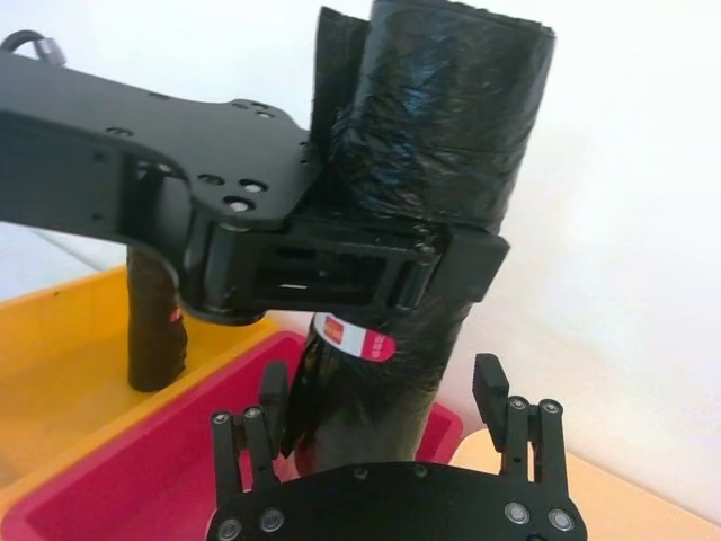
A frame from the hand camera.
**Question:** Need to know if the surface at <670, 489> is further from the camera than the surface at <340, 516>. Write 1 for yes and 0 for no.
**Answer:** 1

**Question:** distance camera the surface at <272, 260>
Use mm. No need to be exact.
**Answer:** 114 millimetres

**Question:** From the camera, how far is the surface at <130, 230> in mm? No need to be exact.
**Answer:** 124 millimetres

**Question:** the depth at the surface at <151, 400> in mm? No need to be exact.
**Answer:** 296 millimetres

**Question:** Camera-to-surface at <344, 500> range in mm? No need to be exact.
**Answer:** 92 millimetres

